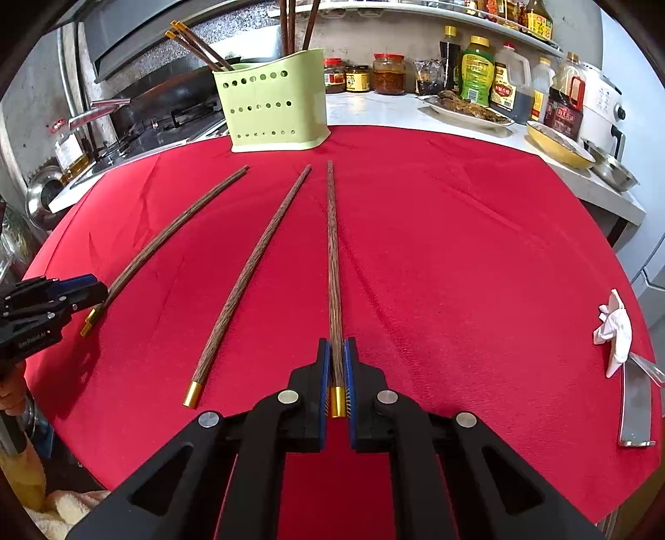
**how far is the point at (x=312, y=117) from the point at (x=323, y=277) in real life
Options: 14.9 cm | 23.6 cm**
23.6 cm

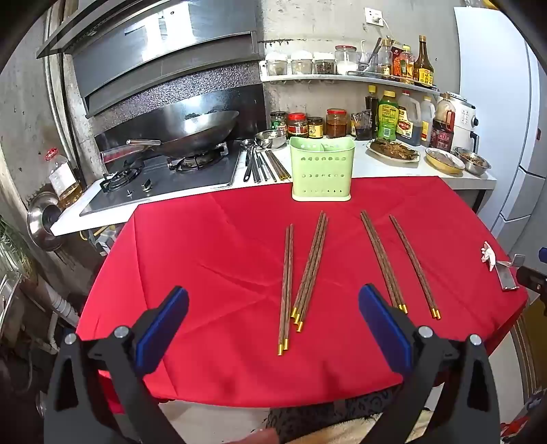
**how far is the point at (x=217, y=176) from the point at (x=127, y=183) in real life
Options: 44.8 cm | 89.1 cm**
44.8 cm

